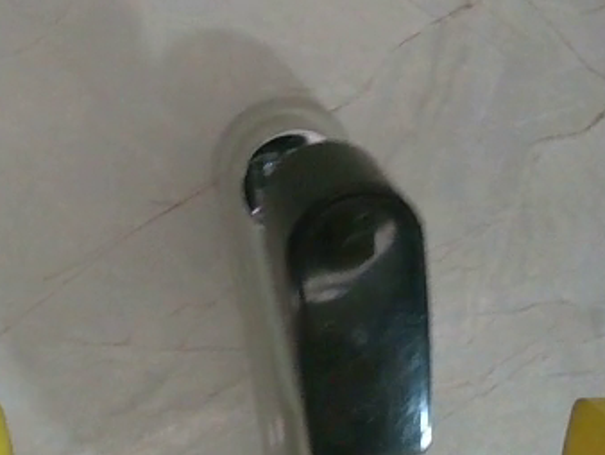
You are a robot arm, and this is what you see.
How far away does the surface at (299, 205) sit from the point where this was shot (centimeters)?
About 13.0 cm.

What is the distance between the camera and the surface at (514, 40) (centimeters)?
About 19.5 cm.

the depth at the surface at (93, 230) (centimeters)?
About 17.9 cm.

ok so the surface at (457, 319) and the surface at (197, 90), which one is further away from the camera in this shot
The surface at (457, 319).

